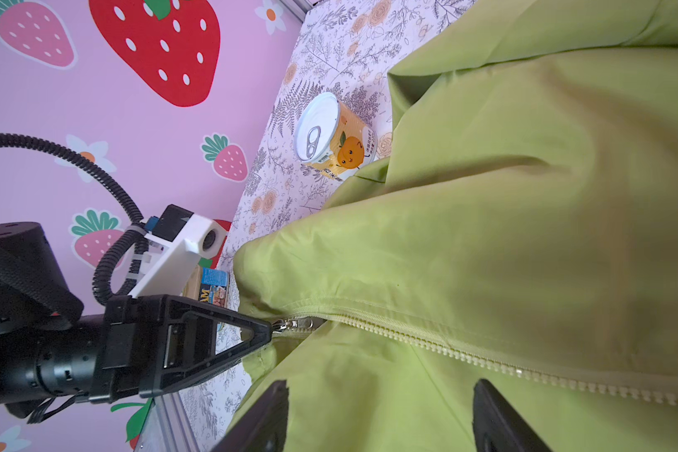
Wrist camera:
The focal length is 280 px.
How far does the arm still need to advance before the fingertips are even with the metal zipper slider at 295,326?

4.9 inches

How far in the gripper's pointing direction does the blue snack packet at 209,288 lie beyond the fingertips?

12.2 inches

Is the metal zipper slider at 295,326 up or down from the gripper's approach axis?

down

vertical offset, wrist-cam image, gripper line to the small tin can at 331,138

1.8 inches up

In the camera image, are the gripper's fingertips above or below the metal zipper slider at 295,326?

below

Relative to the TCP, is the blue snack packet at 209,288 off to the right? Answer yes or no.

no

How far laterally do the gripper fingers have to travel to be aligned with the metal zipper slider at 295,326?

2.8 inches to the left

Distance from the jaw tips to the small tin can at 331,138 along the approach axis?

9.0 inches

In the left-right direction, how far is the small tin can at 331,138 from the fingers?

1.7 inches to the left

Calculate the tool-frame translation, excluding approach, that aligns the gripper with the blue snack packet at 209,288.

10.7 inches to the left; 7.2 inches down

